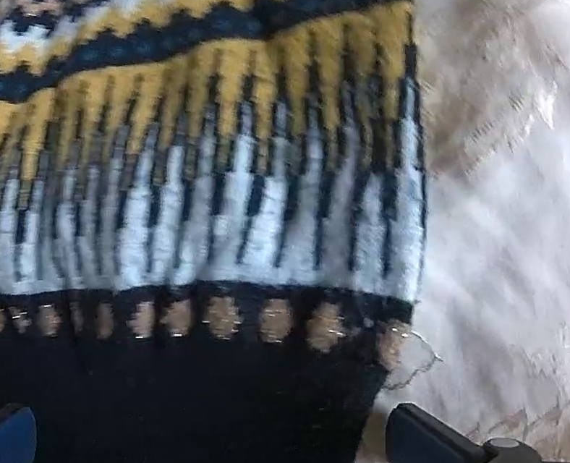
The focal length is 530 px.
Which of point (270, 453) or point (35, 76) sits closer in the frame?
point (270, 453)

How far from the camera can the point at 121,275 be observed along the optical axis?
16.5 centimetres

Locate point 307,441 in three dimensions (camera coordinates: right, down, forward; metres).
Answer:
(0.007, 0.056, 0.139)

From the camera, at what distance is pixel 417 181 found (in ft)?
0.46

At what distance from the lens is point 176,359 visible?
0.16m

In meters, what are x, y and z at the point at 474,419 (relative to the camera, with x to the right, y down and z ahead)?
(0.054, 0.051, 0.139)

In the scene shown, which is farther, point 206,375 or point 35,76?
point 35,76

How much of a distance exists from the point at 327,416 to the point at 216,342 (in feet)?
0.13

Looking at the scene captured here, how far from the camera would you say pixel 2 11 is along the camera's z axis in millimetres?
253

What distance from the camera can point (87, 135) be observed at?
18.3 cm

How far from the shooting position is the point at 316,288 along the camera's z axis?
0.15 metres

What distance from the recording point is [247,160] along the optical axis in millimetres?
159

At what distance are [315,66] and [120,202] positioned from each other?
0.07 meters

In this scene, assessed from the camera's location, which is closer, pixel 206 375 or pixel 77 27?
pixel 206 375

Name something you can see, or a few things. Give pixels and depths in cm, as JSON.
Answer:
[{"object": "sweater", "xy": [151, 158], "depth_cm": 17.0}]

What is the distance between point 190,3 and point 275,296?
121 mm

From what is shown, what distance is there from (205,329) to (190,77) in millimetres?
86

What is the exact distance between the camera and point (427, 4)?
16.4cm
